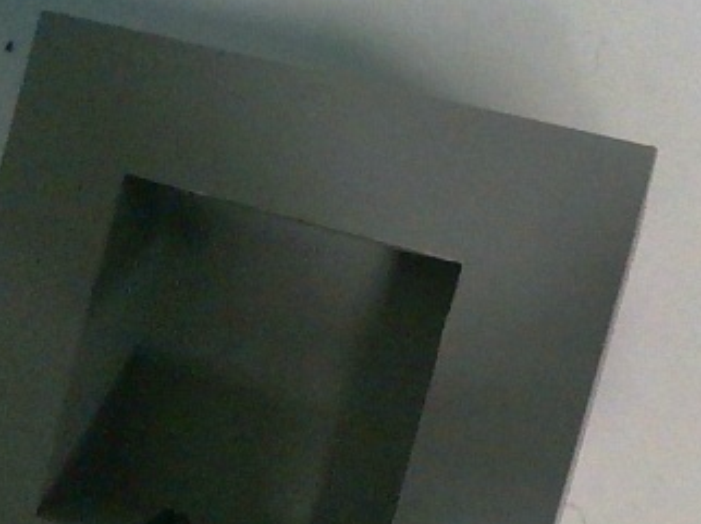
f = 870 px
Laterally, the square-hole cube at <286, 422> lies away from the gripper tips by 0.031 m to the left.
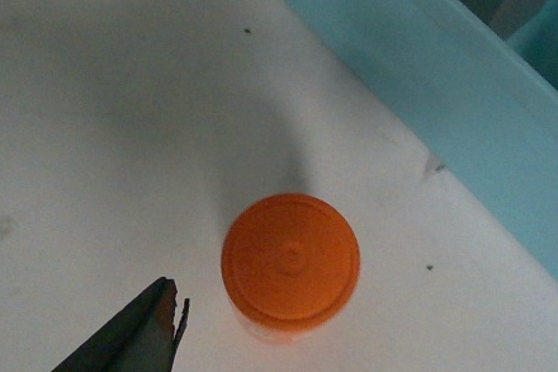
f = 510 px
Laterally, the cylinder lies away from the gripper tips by 0.017 m to the left.
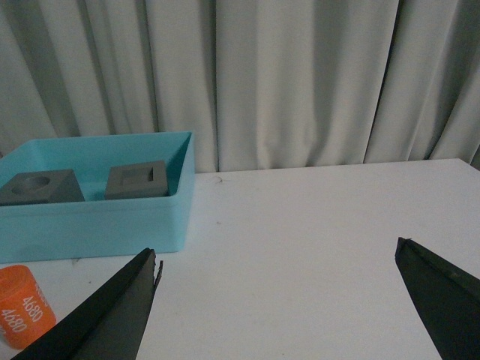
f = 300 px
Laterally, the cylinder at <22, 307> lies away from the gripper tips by 0.227 m to the left.
